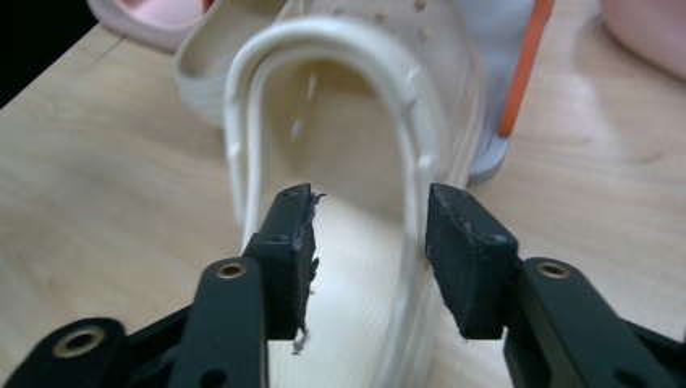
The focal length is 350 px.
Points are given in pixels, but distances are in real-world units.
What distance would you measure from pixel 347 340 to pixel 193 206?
0.146 metres

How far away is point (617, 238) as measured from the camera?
0.172 meters

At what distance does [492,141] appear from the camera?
0.203m

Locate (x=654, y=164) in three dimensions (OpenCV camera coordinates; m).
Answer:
(0.167, -0.016, 0.186)

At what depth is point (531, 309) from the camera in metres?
0.064

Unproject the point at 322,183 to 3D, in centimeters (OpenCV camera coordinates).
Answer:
(-1.2, -0.6, 22.3)

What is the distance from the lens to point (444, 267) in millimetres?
90

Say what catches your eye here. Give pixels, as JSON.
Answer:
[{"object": "clog", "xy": [348, 104]}]

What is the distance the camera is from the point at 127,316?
21.8 cm

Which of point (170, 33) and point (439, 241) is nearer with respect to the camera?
point (439, 241)

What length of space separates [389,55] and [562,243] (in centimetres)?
13.0

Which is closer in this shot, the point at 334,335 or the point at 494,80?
the point at 334,335

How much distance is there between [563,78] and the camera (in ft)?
0.751

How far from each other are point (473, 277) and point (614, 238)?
14.6cm

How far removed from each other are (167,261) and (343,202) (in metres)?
0.124

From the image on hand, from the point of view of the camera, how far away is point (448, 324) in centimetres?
17.1

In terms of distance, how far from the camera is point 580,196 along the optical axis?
187mm

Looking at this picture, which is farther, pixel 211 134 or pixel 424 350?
pixel 211 134
